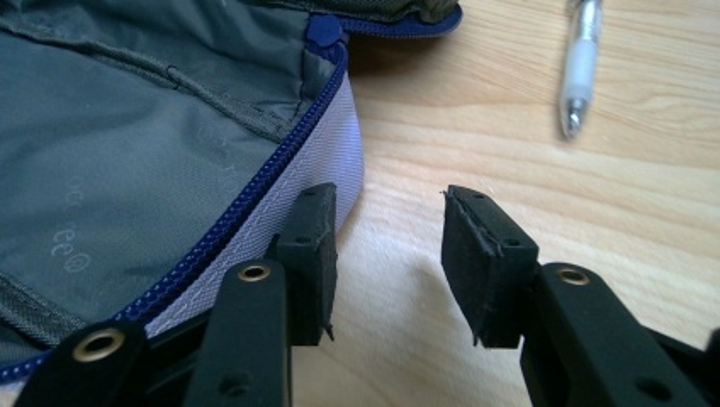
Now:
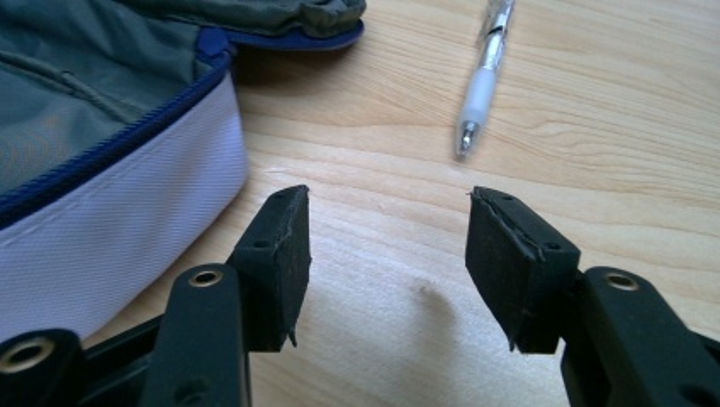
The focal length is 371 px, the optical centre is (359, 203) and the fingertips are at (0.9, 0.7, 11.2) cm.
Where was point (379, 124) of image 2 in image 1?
[475, 103]
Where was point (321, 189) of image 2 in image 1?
[427, 172]
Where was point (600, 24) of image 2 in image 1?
out of view
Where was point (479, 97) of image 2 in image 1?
[581, 71]
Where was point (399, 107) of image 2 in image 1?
[493, 84]
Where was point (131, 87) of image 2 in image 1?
[233, 79]
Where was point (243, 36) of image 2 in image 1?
[358, 23]
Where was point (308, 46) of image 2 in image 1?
[419, 32]
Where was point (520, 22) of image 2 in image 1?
out of view
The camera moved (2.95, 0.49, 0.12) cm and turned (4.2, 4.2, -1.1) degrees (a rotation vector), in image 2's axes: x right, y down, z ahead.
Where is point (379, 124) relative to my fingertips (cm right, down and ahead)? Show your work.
Match in image 1: (475, 103)
Lens distortion: small
Without the rotation = (475, 103) rotated by (-4.2, -4.2, 1.1) degrees = (446, 135)
Disparity in x = 446 - 379 = 67 px
Pixels from centre = 446 - 359 = 87 px
Depth = (focal length * move right - pixels from centre * move ahead) / disparity = (371 * 2.95 - 87 * 0.12) / 67 = (1094.45 - 10.44) / 67 = 1084.01 / 67 = 16.2 cm
Right of the camera = (x - centre x) * depth / focal length = (379 - 359) * 16.2 / 371 = 0.9 cm
Down from the camera = (y - centre y) * depth / focal length = (124 - 203) * 16.2 / 371 = -3.4 cm
From the fingertips = (right, down, depth) - fingertips = (0.9, -3.4, 16.2) - (0.9, 0.7, 11.2) = (0.0, -4.1, 5.0) cm
Between the fingers? no
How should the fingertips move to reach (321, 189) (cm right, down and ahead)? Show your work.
Match in image 1: (427, 172)
Lens distortion: small
Without the rotation = (427, 172) rotated by (-4.2, -4.2, 1.1) degrees = (399, 200)
Disparity in x = 399 - 321 = 78 px
Pixels from centre = 399 - 359 = 40 px
Depth = (focal length * move right - pixels from centre * move ahead) / disparity = (371 * 2.95 - 40 * 0.12) / 78 = (1094.45 - 4.8) / 78 = 1089.65 / 78 = 14.0 cm
Right of the camera = (x - centre x) * depth / focal length = (321 - 359) * 14.0 / 371 = -1.4 cm
Down from the camera = (y - centre y) * depth / focal length = (189 - 203) * 14.0 / 371 = -0.5 cm
From the fingertips = (right, down, depth) - fingertips = (-1.4, -0.5, 14.0) - (0.9, 0.7, 11.2) = (-2.3, -1.2, 2.8) cm
Between the fingers? no
